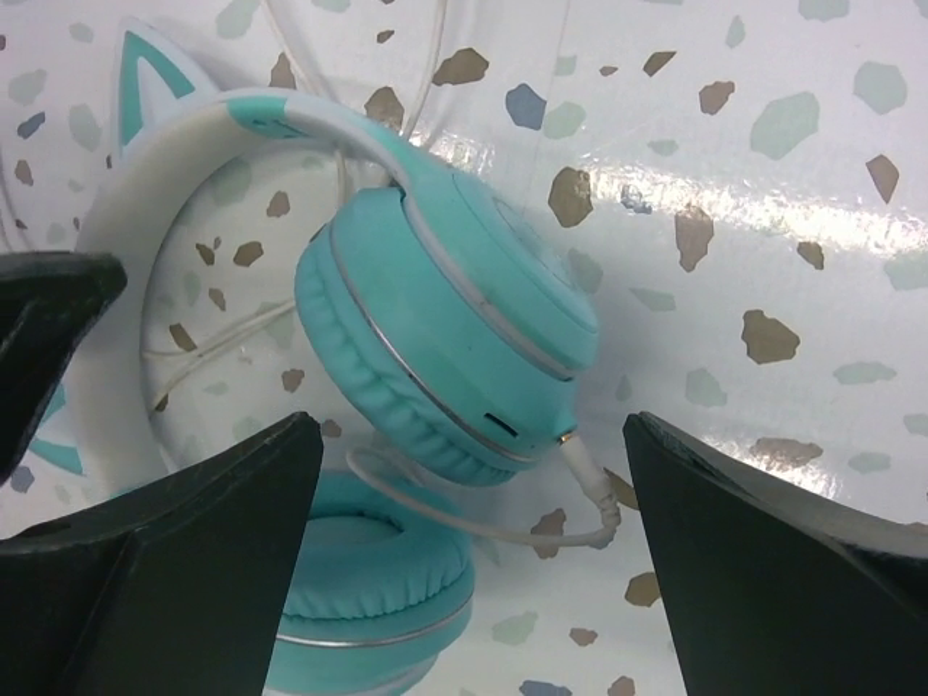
The teal-and-white cat ear located at (163, 83), relative to the gripper: left side or right side? Answer: Left
what's the forward distance to the teal-and-white cat ear located at (163, 83) from the fingertips along the approach axis
In cm, please. Answer: About 10.9 cm
how much to nudge the hand left or right for the ear cup located at (371, 380)
In cm, please. Answer: Left by 2.2 cm
